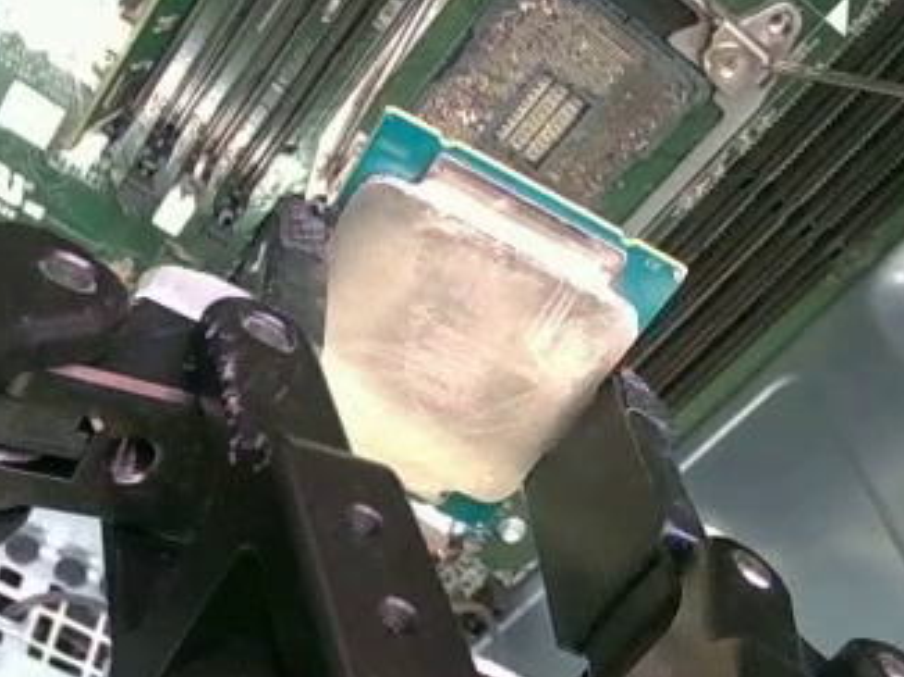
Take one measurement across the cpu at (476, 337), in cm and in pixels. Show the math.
Physical size ≈ 4.1 cm
Edge pixels: (325, 252), (586, 399)
Size in pixels = √((586 - 325)² + (399 - 252)²) = 300 px
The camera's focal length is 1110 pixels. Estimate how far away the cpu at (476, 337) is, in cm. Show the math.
Distance from the camera = focal length · physical size / size in pixels = 1110 · 4.1 / 300 = 15.2 cm
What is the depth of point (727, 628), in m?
0.11
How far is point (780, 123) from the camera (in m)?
0.25
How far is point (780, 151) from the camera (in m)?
0.25
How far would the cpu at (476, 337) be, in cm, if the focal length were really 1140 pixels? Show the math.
Distance from the camera = focal length · physical size / size in pixels = 1140 · 4.1 / 300 = 15.6 cm
